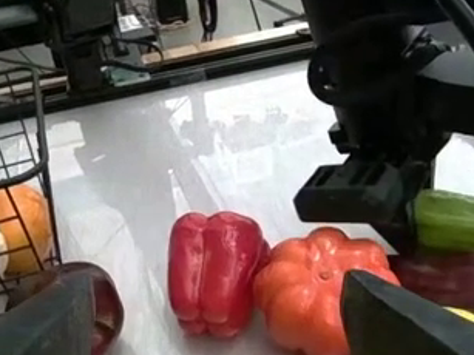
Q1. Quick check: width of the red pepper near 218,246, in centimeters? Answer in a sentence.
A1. The true width of the red pepper near 218,246 is 5.5 cm.

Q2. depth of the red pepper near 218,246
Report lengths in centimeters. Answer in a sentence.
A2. In this image, the depth of the red pepper near 218,246 is roughly 32.0 cm.

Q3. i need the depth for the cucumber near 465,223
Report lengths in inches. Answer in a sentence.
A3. From where the picture was taken, the cucumber near 465,223 is about 12.3 in away.

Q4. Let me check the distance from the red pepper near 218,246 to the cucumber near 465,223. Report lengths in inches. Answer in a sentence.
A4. The vector from the red pepper near 218,246 to the cucumber near 465,223 has a length of 6.1 in.

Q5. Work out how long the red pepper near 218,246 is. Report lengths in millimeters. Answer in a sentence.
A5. Along its longest axis, the red pepper near 218,246 measures 80 mm.

